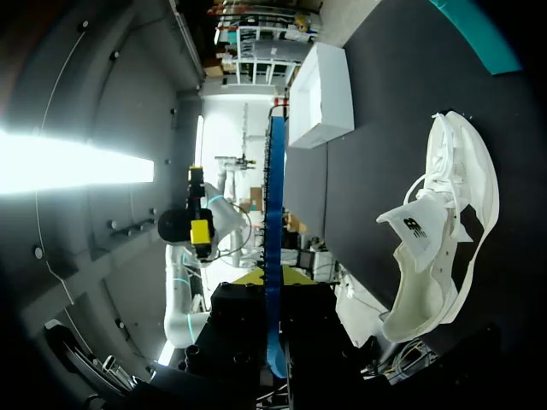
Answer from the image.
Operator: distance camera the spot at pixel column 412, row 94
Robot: 0.209 m.
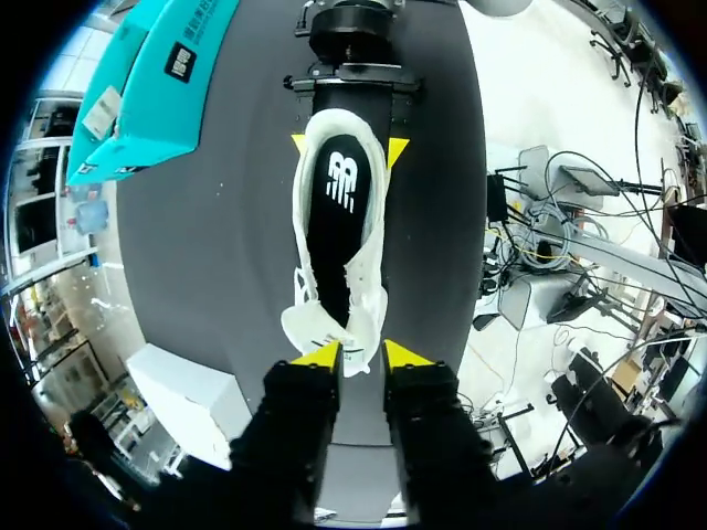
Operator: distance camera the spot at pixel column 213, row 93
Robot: 0.235 m.
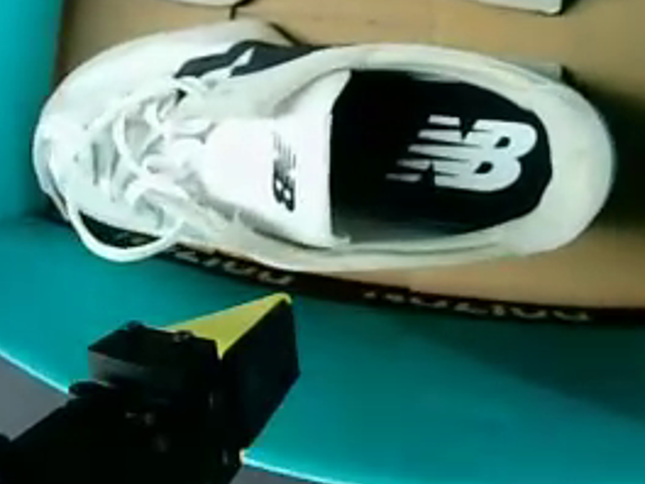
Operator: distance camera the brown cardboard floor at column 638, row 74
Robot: 0.207 m.
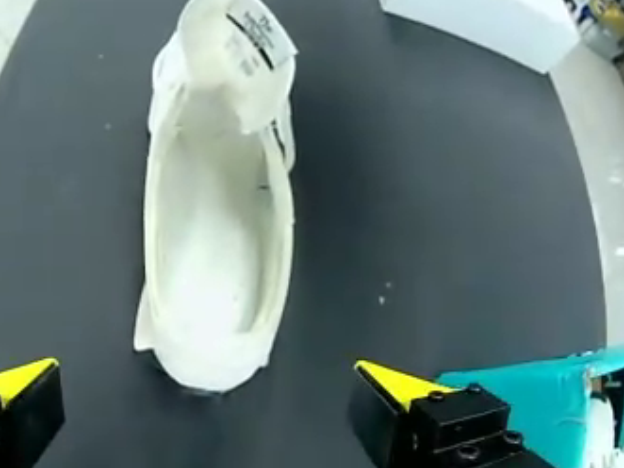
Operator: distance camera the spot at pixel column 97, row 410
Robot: 0.225 m.
